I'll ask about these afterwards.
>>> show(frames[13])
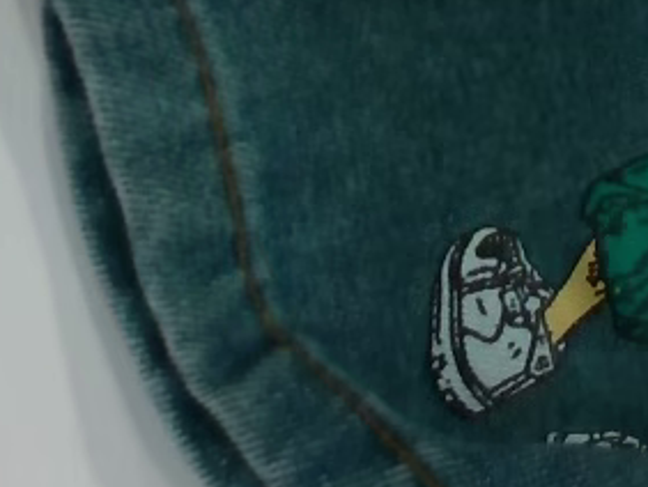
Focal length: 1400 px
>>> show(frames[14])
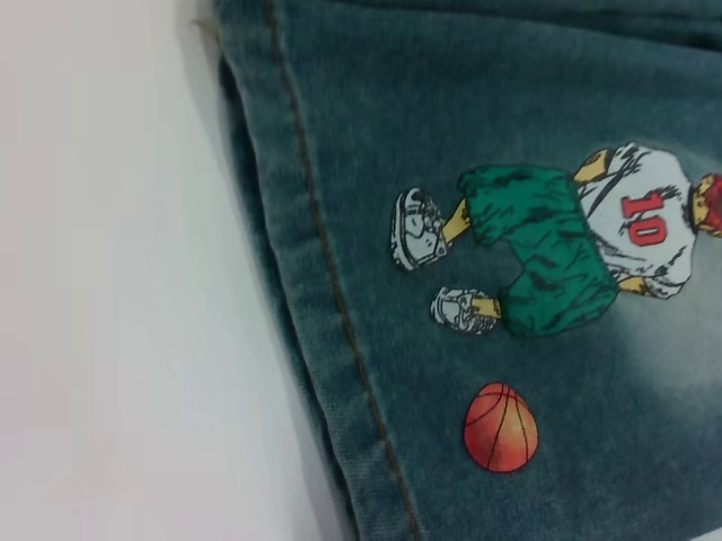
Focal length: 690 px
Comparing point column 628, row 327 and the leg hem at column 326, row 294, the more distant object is point column 628, row 327.
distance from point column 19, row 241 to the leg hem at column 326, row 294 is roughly 7.8 centimeters
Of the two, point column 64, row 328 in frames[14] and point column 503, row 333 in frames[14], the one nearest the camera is point column 64, row 328 in frames[14].
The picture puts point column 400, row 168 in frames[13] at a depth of 19.7 centimeters.
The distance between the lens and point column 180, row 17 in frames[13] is 18.3 centimeters.
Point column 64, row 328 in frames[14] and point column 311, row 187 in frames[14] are 7.5 centimeters apart.
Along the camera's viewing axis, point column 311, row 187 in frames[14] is 19.6 centimeters out.
